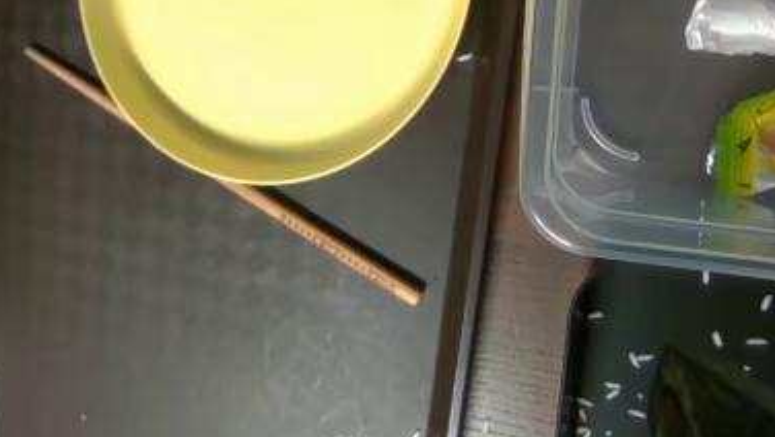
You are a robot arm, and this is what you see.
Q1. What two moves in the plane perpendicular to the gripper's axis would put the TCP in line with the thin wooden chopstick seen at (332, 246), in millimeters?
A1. right: 9, then down: 96

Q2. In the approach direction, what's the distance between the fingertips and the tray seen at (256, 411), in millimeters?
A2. 178

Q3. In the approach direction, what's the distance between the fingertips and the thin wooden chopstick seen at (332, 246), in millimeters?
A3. 192

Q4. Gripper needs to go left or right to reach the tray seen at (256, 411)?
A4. left

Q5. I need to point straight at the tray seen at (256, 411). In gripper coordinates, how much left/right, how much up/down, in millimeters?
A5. left: 28, then down: 184

